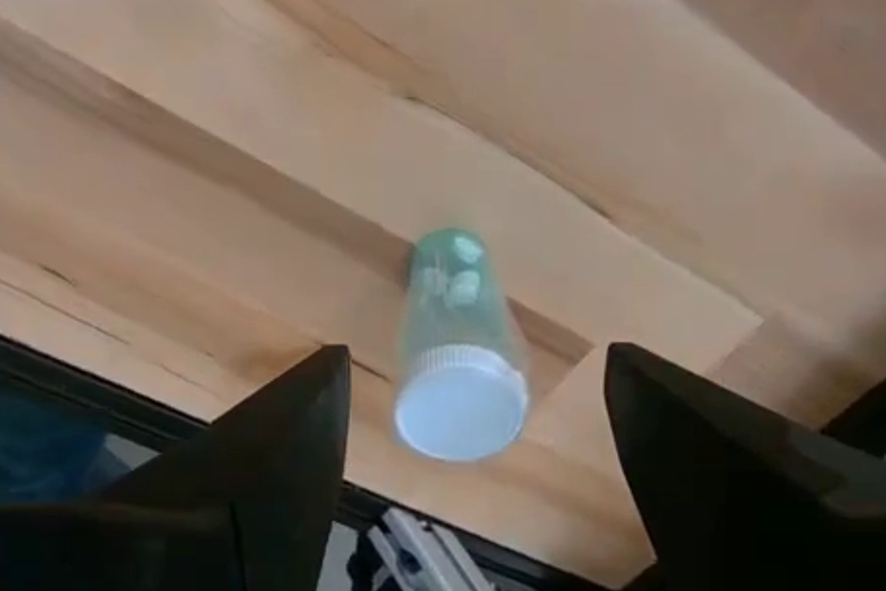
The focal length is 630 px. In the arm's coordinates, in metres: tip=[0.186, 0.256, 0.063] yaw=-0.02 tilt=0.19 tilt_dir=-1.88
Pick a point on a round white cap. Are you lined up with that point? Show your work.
Round white cap: pixel (463, 393)
Going straight down, the gripper lands at: (488, 338)
Error right in the picture ≈ -0.004 m
Error up in the picture ≈ -0.010 m
Picture right, in the arm's axes = (cos(yaw), sin(yaw)) = (cos(-0.02), sin(-0.02)) = (1.000, -0.020)
Picture up, in the arm's axes = (-sin(yaw), cos(yaw)) = (0.020, 1.000)
Move = error right × picture right + error up × picture up = -0.004 × (1.000, -0.020) + (-0.010) × (0.020, 1.000) = (-0.004, -0.010) m
Goal = tip + move = (0.186, 0.256) + (-0.004, -0.010) = (0.182, 0.246) m
Length of the move = √((-0.004)² + (-0.010)²) = 0.011 m
Lined up (within 0.02 m)? 0.011 < 0.02, so yes
